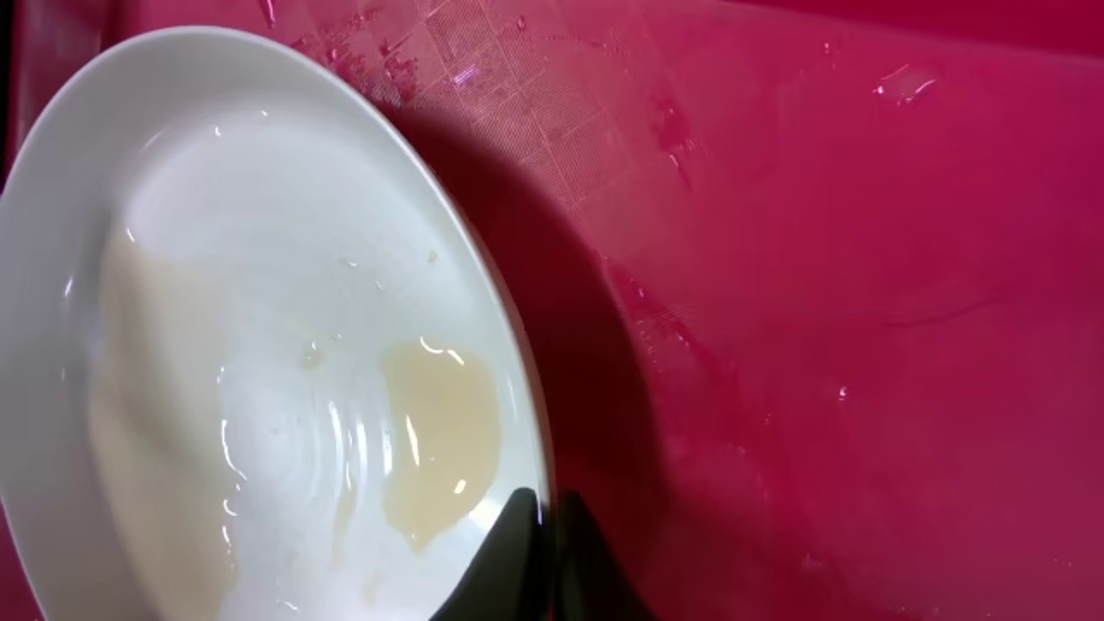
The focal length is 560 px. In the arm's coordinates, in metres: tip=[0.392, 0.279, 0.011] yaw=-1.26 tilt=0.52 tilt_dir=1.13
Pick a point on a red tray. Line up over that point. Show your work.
Red tray: pixel (830, 259)
Going straight down, the gripper lands at: (578, 480)
Gap right in the image ≈ 0.043 m
Gap up in the image ≈ 0.044 m
Image right, in the arm's axes = (cos(yaw), sin(yaw)) = (cos(-1.26), sin(-1.26)) = (0.306, -0.952)
Image up, in the arm's axes = (-sin(yaw), cos(yaw)) = (0.952, 0.306)
Move = gap right * image right + gap up * image up = 0.043 * (0.306, -0.952) + 0.044 * (0.952, 0.306) = (0.055, -0.027) m
Target = tip + move = (0.392, 0.279) + (0.055, -0.027) = (0.447, 0.252) m
Distance to move = sqrt(0.055^2 + (-0.027)^2) = 0.061 m
Lined up before moving (within 0.02 m)? 0.061 >= 0.02, so no
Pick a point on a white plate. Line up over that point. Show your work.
White plate: pixel (259, 345)
Going straight down, the gripper lands at: (578, 480)
Gap right in the image ≈ -0.081 m
Gap up in the image ≈ 0.022 m
Image right, in the arm's axes = (cos(yaw), sin(yaw)) = (cos(-1.26), sin(-1.26)) = (0.306, -0.952)
Image up, in the arm's axes = (-sin(yaw), cos(yaw)) = (0.952, 0.306)
Move = gap right * image right + gap up * image up = -0.081 * (0.306, -0.952) + 0.022 * (0.952, 0.306) = (-0.004, 0.084) m
Target = tip + move = (0.392, 0.279) + (-0.004, 0.084) = (0.388, 0.363) m
Distance to move = sqrt((-0.004)^2 + 0.084^2) = 0.084 m
Lined up before moving (within 0.02 m)? 0.084 >= 0.02, so no
